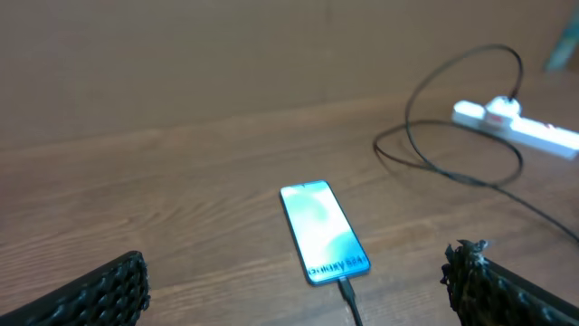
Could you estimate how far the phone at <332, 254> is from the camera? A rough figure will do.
0.35 m.

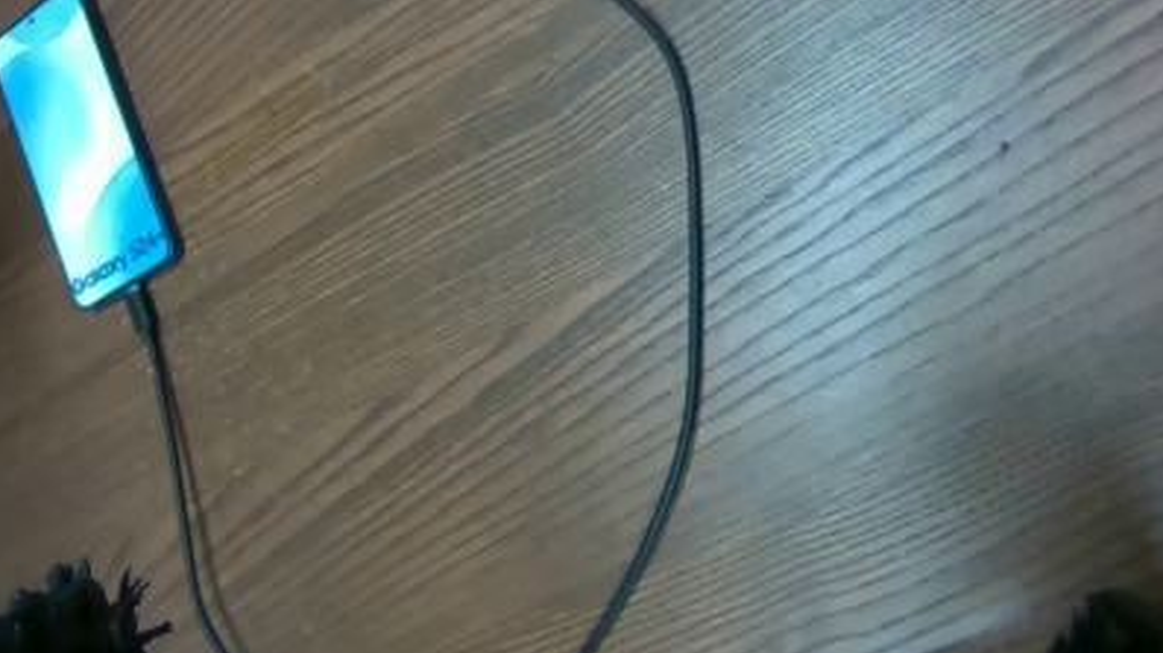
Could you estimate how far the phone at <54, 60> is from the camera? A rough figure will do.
0.49 m.

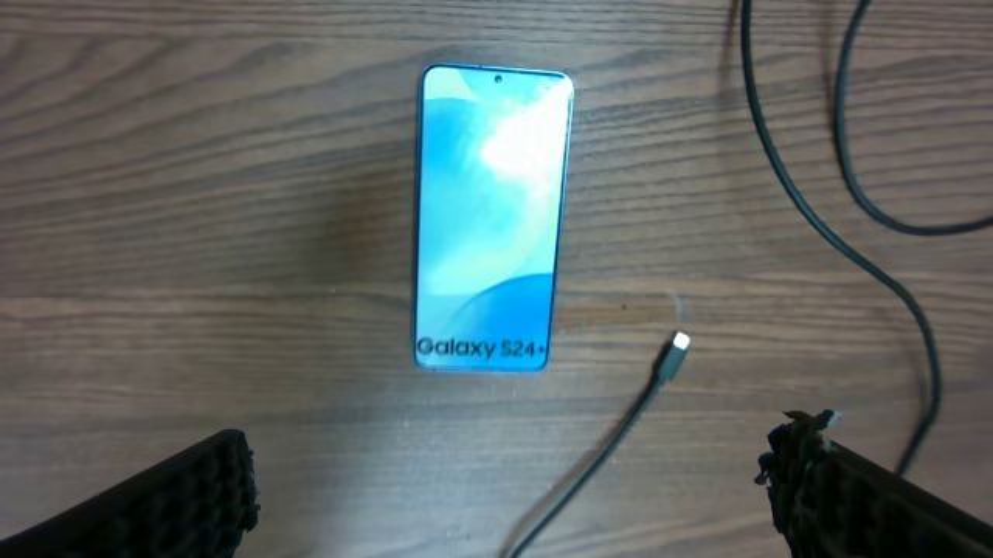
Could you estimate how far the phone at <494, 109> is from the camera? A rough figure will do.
0.25 m.

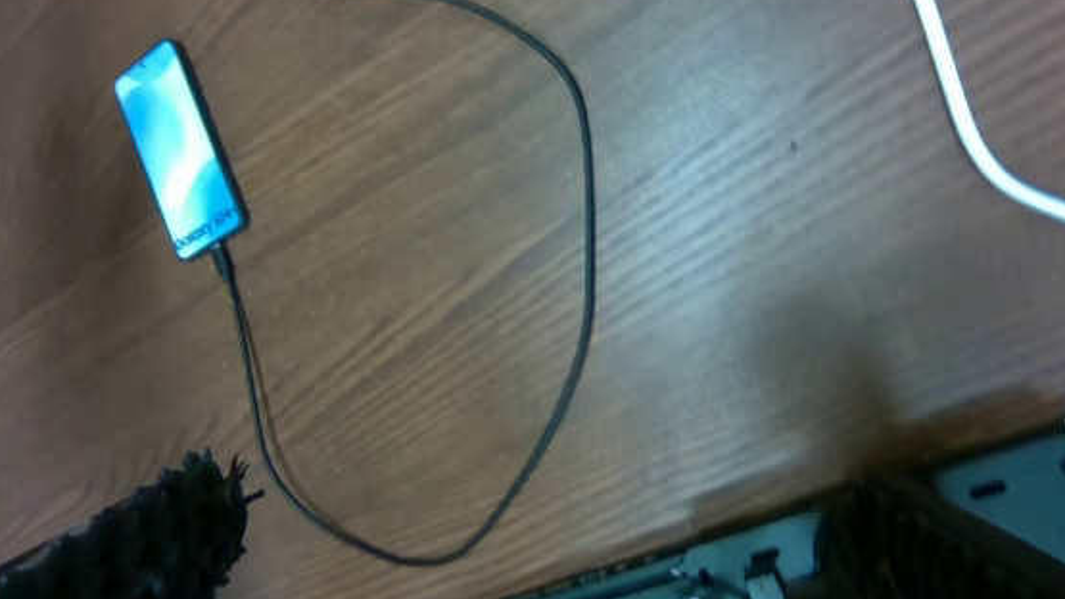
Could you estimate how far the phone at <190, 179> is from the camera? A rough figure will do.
0.47 m.

